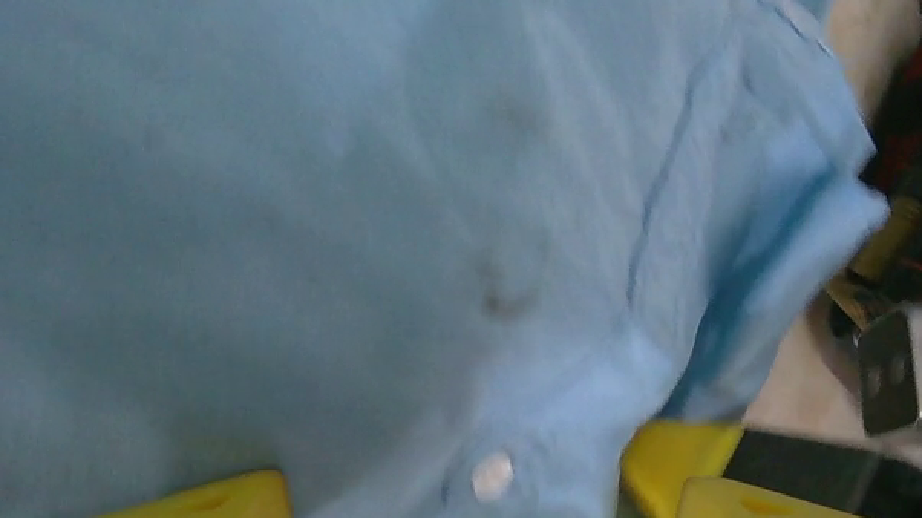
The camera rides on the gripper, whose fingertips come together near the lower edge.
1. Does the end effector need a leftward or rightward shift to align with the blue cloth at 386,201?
Should be left.
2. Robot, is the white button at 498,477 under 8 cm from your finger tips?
Yes
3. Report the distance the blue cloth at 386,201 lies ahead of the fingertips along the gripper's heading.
1.1 in forward.
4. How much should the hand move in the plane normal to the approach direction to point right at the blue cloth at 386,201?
Move the gripper 0.7 in left and 1.6 in up.
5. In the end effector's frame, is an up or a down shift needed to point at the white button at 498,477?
The gripper should go down.
